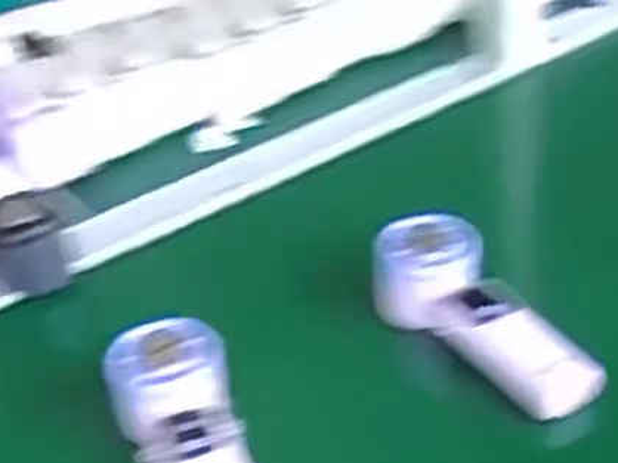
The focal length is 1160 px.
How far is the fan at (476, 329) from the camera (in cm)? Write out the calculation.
Opposite edges: (384, 226), (563, 418)
True span ≈ 16.7 cm
Span in the image = √((563 - 384)² + (418 - 226)²) = 262 px
Distance from the camera = focal length · true span / span in the image = 1160 · 16.7 / 262 = 73.9 cm
